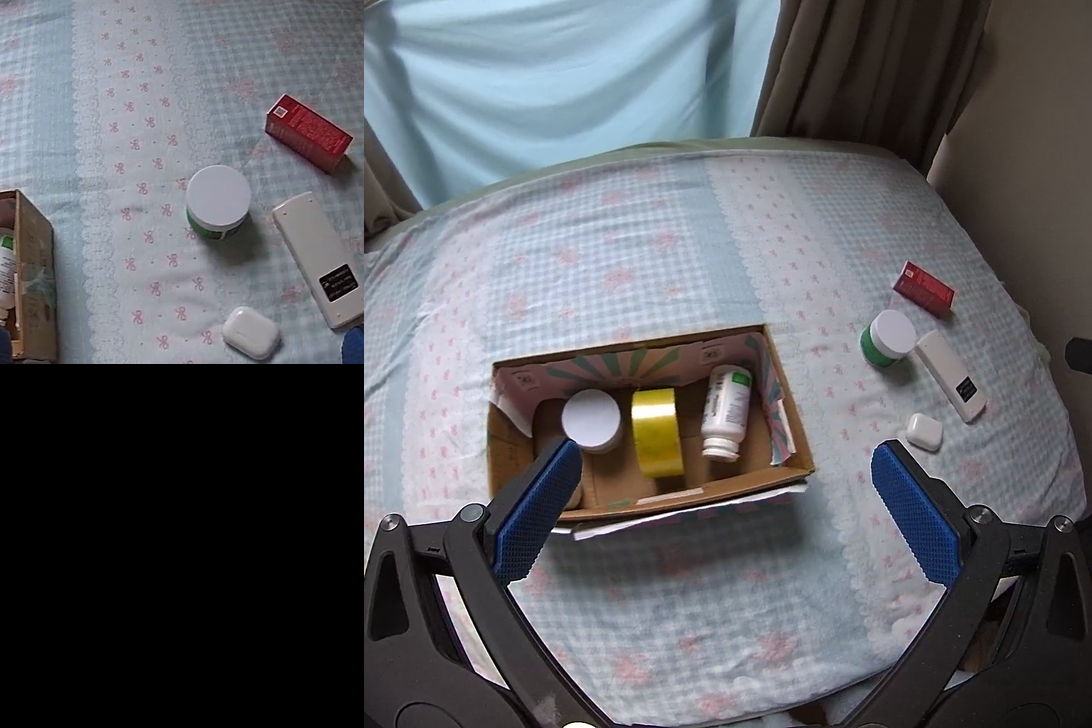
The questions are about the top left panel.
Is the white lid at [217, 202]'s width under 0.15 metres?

Yes.

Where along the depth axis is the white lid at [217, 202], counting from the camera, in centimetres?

41.3 centimetres.

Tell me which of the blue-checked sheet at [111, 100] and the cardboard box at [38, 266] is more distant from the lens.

The blue-checked sheet.

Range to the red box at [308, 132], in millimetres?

448 millimetres.

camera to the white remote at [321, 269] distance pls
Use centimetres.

41.4 centimetres.

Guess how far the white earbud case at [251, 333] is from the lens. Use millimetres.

396 millimetres.

